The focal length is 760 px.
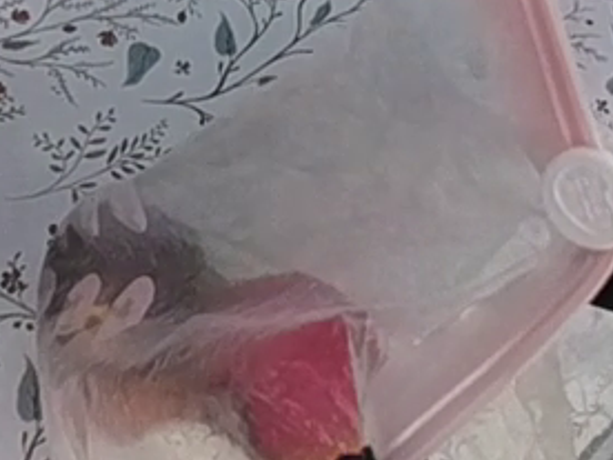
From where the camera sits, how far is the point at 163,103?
1.436ft

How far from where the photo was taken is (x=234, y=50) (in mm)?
471

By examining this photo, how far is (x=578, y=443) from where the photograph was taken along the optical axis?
1.452 feet

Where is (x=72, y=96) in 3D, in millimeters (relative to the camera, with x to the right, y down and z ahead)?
(-135, -73, 417)

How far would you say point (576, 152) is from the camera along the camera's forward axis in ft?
0.36

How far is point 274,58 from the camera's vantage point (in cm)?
47.9

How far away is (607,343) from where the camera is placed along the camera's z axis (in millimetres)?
475

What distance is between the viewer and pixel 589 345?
0.47 metres

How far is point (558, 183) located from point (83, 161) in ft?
1.11

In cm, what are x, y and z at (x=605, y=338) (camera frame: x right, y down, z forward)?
(19.6, 7.7, 47.7)

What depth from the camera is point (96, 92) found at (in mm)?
424

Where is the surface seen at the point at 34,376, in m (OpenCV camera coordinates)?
(-0.134, 0.075, 0.357)

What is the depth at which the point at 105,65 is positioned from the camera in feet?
1.42
